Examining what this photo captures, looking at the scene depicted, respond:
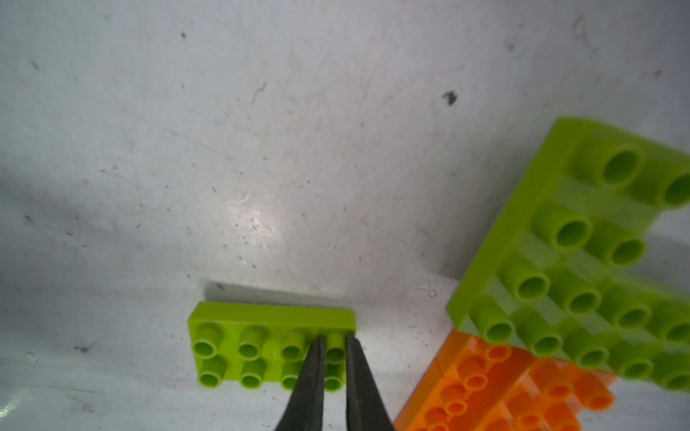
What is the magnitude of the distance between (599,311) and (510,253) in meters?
0.04

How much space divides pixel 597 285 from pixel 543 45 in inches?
2.62

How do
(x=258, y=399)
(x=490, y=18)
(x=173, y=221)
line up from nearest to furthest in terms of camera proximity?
1. (x=490, y=18)
2. (x=173, y=221)
3. (x=258, y=399)

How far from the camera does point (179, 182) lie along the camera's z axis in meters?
0.08

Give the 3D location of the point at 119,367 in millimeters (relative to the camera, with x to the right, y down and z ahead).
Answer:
(-105, 68, 116)

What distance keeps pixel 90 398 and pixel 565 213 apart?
0.21 m

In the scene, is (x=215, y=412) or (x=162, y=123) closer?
(x=162, y=123)

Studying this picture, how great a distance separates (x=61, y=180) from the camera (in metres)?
0.08

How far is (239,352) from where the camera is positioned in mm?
91

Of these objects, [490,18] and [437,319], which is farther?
[437,319]

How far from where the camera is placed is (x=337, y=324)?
0.09m

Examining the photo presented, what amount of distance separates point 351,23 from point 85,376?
18.5 cm

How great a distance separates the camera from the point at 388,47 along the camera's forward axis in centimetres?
6.7

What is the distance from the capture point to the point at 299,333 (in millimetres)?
92

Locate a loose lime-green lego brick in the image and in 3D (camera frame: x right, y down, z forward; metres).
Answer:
[268,321], at (-0.026, 0.037, 0.091)

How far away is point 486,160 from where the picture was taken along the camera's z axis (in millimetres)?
78

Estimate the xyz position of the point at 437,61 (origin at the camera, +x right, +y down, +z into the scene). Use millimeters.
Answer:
(28, -41, 69)

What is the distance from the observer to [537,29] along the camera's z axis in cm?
6.5
